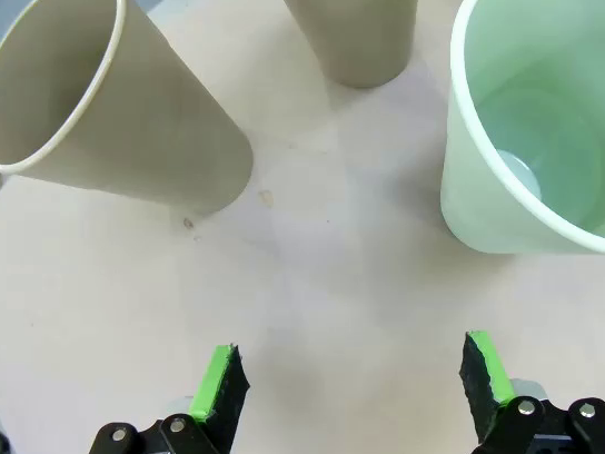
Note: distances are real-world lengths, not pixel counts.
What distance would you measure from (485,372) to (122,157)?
149 millimetres

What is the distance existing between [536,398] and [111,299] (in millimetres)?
285

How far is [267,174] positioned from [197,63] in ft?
0.37

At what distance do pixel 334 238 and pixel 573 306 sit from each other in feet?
0.52

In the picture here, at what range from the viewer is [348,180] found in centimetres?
25.2

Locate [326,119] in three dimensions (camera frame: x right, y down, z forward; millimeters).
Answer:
(16, -71, 261)

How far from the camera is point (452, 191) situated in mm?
154

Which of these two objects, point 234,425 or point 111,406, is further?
point 111,406

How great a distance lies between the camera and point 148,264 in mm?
277

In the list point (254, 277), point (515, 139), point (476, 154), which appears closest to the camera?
point (476, 154)

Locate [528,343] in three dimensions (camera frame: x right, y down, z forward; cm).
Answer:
(13.8, 7.1, 21.2)

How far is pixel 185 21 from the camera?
0.30 meters

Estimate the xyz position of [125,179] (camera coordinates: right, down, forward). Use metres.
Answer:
(-0.077, -0.021, 0.163)

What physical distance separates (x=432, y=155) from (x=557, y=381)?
0.17 meters

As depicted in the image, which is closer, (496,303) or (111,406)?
(496,303)

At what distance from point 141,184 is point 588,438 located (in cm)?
19.1

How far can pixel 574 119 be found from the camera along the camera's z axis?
0.498 feet

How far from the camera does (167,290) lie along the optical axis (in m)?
0.27

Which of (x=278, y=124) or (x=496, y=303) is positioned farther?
(x=278, y=124)

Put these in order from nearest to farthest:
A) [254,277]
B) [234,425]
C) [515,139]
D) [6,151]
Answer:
[234,425]
[6,151]
[515,139]
[254,277]

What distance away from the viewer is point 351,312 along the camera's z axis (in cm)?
24.1

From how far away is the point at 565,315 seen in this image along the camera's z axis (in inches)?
8.22

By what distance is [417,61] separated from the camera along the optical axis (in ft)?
0.83
